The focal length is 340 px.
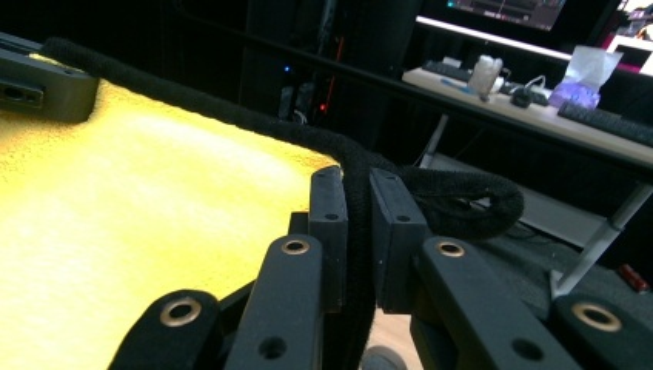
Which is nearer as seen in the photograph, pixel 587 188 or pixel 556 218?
pixel 556 218

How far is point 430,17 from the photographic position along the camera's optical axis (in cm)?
127.3

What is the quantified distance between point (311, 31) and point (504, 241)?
4.890 feet

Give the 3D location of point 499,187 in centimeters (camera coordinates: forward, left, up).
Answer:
(9.3, -4.9, -0.1)

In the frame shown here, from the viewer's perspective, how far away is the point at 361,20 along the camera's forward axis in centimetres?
168.6

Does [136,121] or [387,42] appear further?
[387,42]

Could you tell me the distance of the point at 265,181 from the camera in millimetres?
116

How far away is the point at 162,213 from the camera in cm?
11.7

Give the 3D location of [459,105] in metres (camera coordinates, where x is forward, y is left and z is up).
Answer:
(0.871, -0.349, 0.206)

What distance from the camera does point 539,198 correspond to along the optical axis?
4.491 ft

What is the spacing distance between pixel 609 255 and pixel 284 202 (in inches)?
84.38

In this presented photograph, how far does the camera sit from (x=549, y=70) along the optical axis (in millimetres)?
1210

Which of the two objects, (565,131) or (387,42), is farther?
(387,42)

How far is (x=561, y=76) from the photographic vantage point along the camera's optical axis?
1.20 metres

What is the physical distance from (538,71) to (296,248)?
1.46m

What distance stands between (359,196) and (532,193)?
5.035 ft

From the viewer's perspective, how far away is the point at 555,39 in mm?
1159

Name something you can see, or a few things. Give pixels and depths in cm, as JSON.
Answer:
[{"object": "black edging", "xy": [231, 116], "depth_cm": 14.0}]
